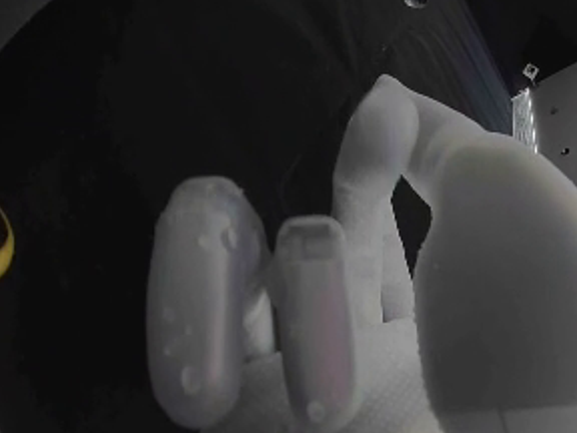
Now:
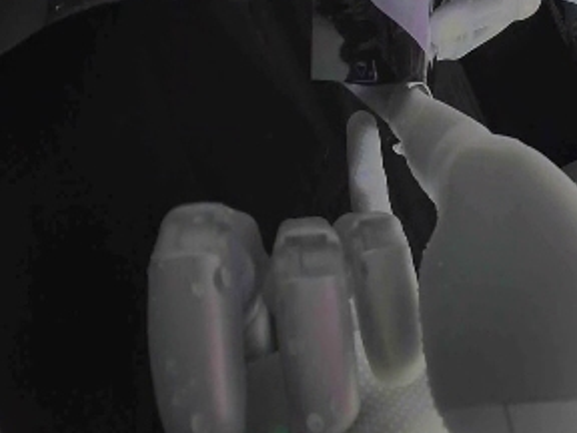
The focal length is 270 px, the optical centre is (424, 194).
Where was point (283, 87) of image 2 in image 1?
[280, 9]
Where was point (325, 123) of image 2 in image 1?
[324, 37]
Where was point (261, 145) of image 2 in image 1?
[267, 65]
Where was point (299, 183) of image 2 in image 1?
[305, 95]
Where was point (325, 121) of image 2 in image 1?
[323, 35]
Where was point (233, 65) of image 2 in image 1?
out of view
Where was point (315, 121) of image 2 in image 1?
[314, 36]
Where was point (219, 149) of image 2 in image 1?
[228, 74]
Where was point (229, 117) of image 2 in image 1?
[234, 44]
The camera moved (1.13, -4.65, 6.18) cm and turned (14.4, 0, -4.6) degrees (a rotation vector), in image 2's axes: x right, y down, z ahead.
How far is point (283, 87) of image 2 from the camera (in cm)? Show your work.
Same point in image 1: (280, 9)
Lens distortion: too large to triangulate
Depth by eye ≈ 69.9 cm
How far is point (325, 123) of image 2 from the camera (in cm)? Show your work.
Same point in image 1: (324, 37)
Lens distortion: too large to triangulate
Depth by eye ≈ 82.2 cm
